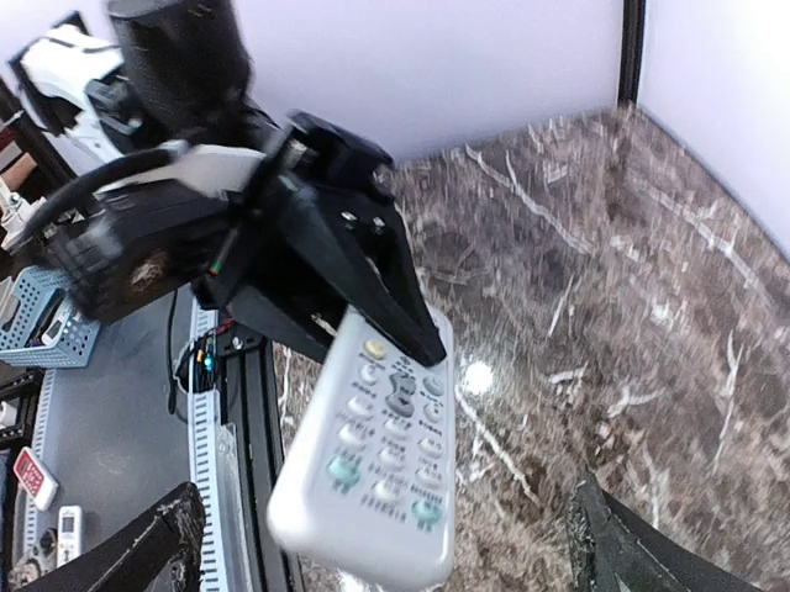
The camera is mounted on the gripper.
- Say the move that gets the fingers lined up with the remote control at x=363, y=496.
- For a straight-on approach to the remote control at x=363, y=496, shift the end effector 0.5 centimeters left and 0.0 centimeters up.
